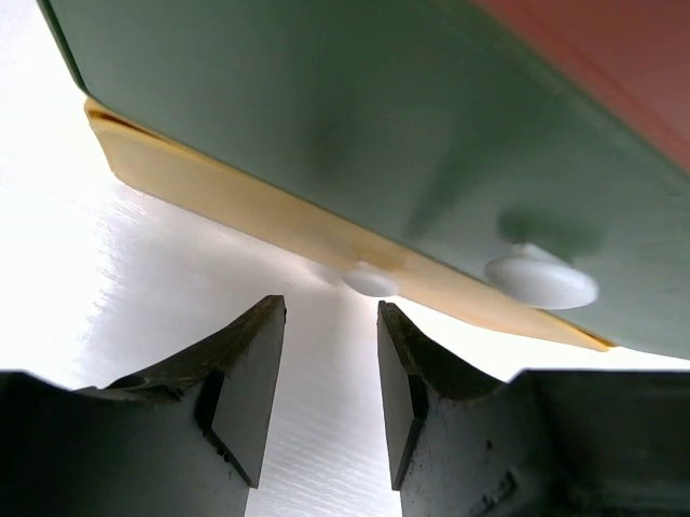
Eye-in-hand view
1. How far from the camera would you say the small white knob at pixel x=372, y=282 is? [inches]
5.9 inches, roughly.
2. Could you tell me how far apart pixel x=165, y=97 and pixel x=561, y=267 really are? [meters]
Close to 0.084 meters.
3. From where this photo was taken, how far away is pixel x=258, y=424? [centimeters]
11.2 centimeters or so.
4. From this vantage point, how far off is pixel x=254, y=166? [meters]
0.100 meters from the camera.
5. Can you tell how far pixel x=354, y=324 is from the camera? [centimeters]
Somewhere near 19.4 centimeters.
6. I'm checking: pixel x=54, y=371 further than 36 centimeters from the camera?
No
